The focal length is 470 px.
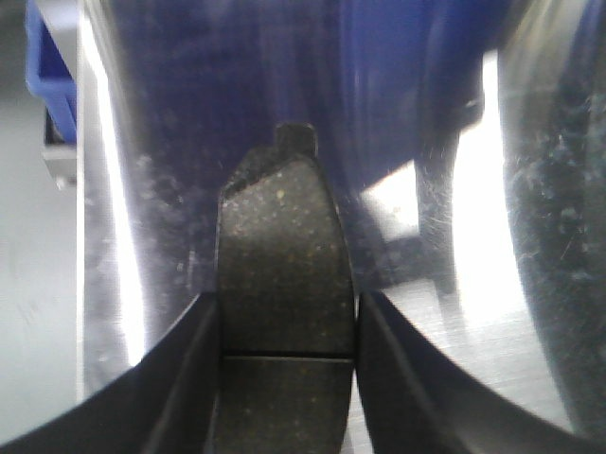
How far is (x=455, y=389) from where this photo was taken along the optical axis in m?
0.075

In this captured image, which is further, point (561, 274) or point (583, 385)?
point (561, 274)

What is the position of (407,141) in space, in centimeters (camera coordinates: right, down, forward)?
(9.1, -5.2, 36.7)

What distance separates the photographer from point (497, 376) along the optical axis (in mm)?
285

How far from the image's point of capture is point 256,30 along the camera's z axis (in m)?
0.415

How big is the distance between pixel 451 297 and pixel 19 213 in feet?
3.556

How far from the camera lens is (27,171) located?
1131 millimetres

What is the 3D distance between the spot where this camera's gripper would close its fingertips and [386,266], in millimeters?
205

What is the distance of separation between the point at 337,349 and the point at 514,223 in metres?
0.269

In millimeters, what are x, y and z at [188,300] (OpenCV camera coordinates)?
(-65, 59, 297)

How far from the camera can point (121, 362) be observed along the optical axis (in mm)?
278

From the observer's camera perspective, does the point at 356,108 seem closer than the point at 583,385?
No

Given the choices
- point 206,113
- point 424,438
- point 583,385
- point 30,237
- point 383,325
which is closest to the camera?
point 424,438

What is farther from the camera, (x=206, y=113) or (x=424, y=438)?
(x=206, y=113)

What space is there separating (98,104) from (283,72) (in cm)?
15.0

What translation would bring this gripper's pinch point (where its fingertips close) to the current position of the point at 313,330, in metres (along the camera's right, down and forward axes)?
(0.005, -0.001, -0.009)

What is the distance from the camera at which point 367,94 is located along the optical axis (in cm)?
38.8

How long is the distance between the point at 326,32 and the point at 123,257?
0.261 metres

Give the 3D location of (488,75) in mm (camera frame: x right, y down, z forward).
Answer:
(170, -114, 407)

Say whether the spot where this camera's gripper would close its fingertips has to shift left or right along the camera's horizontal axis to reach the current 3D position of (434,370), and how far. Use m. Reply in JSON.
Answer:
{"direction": "right", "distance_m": 0.024}

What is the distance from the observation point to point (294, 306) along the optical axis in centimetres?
11.2

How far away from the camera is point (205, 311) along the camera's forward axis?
0.102 m

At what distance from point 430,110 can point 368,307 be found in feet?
1.020

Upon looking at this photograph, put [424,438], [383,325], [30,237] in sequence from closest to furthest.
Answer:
[424,438] < [383,325] < [30,237]

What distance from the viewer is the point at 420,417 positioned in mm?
69

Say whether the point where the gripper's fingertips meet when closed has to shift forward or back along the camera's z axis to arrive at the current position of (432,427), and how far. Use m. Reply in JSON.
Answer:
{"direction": "back", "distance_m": 0.056}
